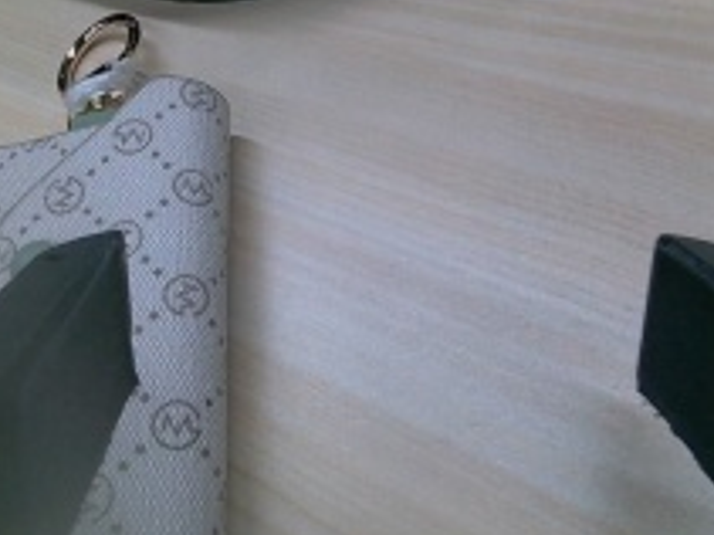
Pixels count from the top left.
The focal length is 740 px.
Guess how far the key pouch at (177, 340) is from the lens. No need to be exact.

About 14 cm

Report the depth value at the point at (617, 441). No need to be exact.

About 13 cm

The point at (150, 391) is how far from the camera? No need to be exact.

About 13 cm

